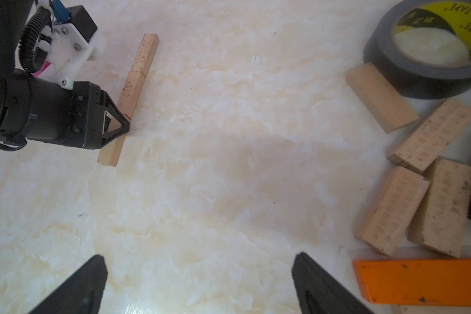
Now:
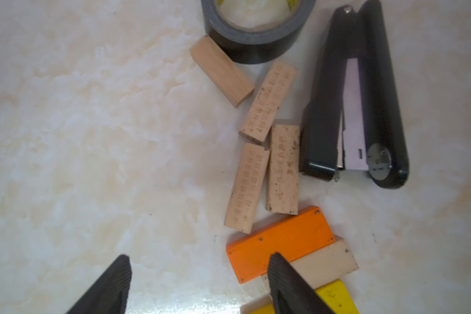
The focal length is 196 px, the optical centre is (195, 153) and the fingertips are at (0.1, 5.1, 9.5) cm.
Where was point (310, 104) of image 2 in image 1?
out of view
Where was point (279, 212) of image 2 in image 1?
[433, 247]
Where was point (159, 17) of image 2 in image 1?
[317, 42]
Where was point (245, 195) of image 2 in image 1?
[392, 216]
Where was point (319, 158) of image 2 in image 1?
out of view
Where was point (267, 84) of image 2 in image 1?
[436, 118]
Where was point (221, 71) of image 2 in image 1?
[381, 96]
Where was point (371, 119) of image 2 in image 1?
out of view
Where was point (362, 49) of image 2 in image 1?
out of view
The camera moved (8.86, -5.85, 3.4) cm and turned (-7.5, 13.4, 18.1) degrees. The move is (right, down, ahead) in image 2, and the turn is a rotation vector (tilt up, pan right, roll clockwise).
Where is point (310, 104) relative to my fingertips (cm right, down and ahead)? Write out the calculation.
Match in image 1: out of view, so can't triangulate
Estimated depth ≈ 17.6 cm
Right of the camera ≈ 10.4 cm
Down from the camera ≈ -4.2 cm
From the fingertips = (right, down, depth) - fingertips = (10.4, -4.2, 17.6) - (0.1, 5.1, 9.5) = (10.3, -9.3, 8.1) cm
Would closing now pinch that exact spot? no
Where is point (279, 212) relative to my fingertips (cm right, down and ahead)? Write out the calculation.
Match in image 1: (433, 247)
Lens distortion: small
Without the rotation = (433, 247) rotated by (7.5, -13.4, -18.1) degrees = (349, 148)
Disparity in x = 349 - 279 = 70 px
Pixels from centre = 349 - 195 = 154 px
Depth = (focal length · move right - pixels from centre · move ahead) / disparity = (196 · 8.86 - 154 · 3.4) / 70 = (1736.56 - 523.6) / 70 = 1212.96 / 70 = 17.3 cm
Right of the camera ≈ 7.5 cm
Down from the camera ≈ 4.9 cm
From the fingertips = (right, down, depth) - fingertips = (7.5, 4.9, 17.3) - (0.1, 5.1, 9.5) = (7.4, -0.2, 7.8) cm
Would closing now pinch that exact spot? no
